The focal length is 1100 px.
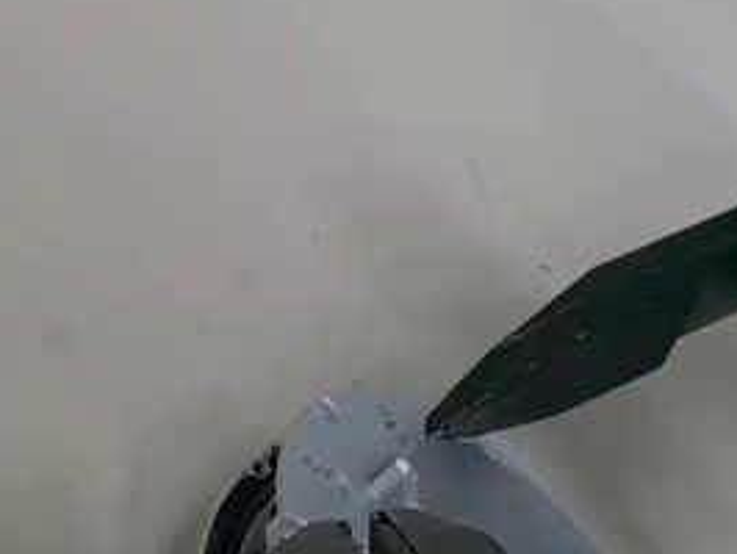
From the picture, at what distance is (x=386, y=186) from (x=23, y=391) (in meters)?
0.14

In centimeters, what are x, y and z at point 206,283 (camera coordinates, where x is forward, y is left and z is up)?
(24.6, 3.6, -0.2)

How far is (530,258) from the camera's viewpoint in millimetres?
320

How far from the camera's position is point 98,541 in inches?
7.37

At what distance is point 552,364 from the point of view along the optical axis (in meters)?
0.19

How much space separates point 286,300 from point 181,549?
3.06 inches

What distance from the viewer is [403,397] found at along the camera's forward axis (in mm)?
189

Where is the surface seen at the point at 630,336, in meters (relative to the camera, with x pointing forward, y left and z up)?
(0.193, -0.044, -0.011)

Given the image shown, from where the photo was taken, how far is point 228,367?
9.16 inches

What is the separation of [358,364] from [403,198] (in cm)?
6.8

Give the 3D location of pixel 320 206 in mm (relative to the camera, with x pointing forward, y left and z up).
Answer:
(287, 13, 18)

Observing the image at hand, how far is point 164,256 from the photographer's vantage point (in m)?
0.24

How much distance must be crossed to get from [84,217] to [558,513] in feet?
0.39

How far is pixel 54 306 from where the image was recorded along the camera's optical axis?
0.718 ft

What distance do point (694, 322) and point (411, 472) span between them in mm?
59

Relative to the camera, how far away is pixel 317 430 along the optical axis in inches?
6.89

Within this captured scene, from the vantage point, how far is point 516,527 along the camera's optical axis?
0.18 meters

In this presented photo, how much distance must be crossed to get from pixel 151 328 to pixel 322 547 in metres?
0.15

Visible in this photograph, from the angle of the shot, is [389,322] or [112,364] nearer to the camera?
[112,364]
